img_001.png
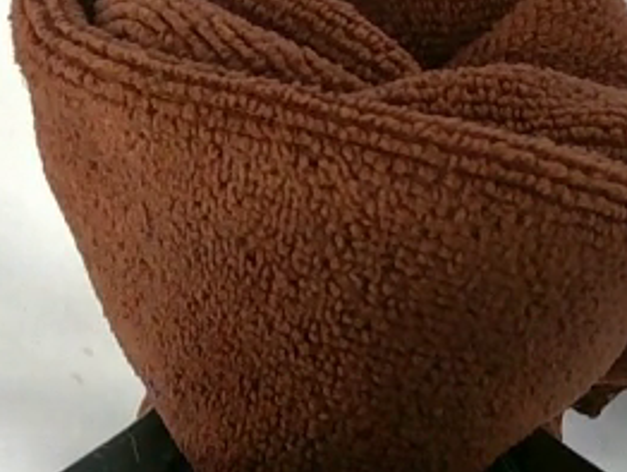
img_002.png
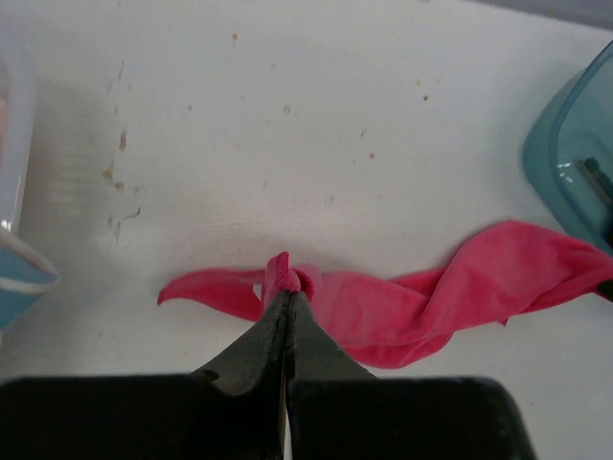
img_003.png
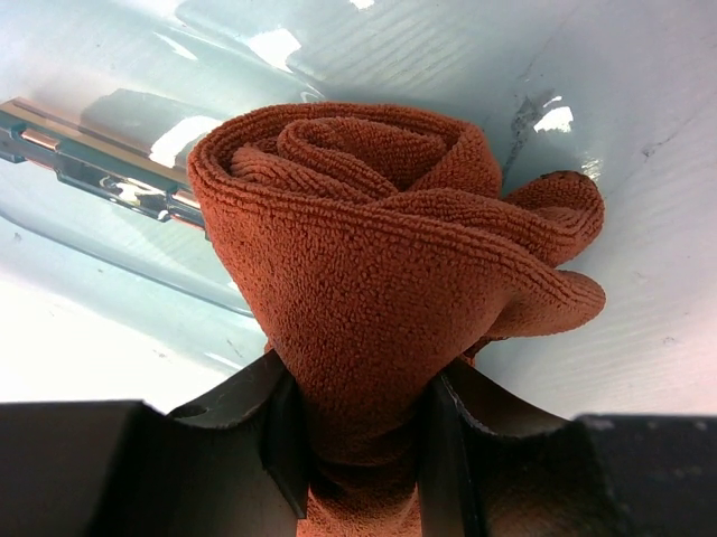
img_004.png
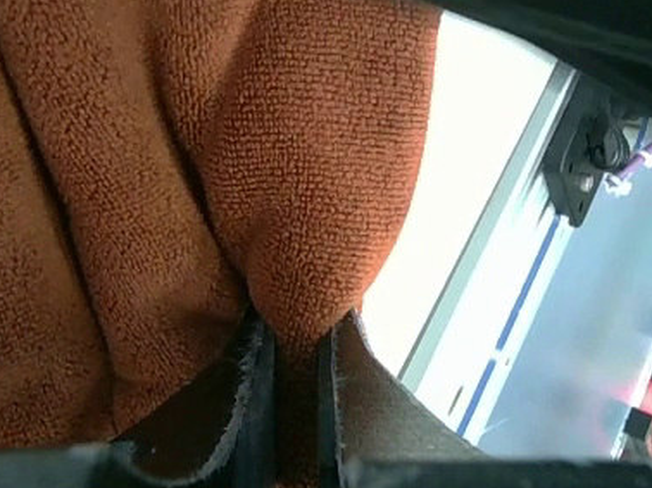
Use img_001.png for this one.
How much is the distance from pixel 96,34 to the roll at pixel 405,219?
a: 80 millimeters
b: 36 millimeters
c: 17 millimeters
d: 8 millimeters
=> b: 36 millimeters
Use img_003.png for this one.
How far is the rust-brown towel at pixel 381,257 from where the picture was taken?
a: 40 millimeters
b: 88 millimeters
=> b: 88 millimeters
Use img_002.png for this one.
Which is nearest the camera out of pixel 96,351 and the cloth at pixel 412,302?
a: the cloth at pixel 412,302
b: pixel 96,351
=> b: pixel 96,351
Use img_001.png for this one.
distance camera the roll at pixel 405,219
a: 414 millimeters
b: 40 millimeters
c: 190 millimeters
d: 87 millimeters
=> d: 87 millimeters
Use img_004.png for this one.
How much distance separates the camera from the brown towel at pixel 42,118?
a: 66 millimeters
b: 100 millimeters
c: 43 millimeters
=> b: 100 millimeters
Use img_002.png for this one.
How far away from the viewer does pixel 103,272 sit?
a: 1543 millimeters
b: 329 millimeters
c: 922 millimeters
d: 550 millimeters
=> b: 329 millimeters
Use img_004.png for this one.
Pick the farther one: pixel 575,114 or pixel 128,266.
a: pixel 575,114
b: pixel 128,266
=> a: pixel 575,114
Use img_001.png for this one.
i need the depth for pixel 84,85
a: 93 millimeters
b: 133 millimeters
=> a: 93 millimeters
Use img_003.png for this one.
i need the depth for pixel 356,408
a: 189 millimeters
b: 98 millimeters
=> b: 98 millimeters
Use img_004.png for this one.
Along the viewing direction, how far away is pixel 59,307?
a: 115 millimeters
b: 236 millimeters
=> a: 115 millimeters
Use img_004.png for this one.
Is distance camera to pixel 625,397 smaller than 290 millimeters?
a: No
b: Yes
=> a: No
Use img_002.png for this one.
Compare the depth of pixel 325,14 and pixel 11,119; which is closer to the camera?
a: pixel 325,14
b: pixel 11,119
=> b: pixel 11,119
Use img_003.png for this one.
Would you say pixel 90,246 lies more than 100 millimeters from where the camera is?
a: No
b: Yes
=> b: Yes
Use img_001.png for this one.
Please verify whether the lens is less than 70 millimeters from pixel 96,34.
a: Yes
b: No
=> b: No
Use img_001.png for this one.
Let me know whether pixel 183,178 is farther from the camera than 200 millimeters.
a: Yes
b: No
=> b: No
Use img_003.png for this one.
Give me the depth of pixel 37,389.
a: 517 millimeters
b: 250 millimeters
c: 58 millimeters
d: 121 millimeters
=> b: 250 millimeters
